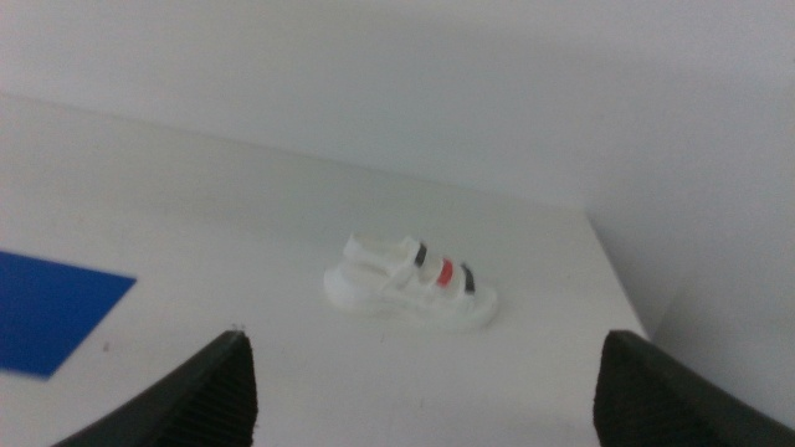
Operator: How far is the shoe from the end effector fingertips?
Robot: 29.0 centimeters
